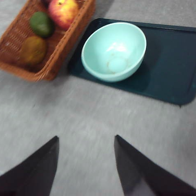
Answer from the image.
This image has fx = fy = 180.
Q1. Would you mind estimating how wide the green fruit seen at (42, 24) is? Measure in centimetres. Format: JSON
A1. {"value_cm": 6.4}

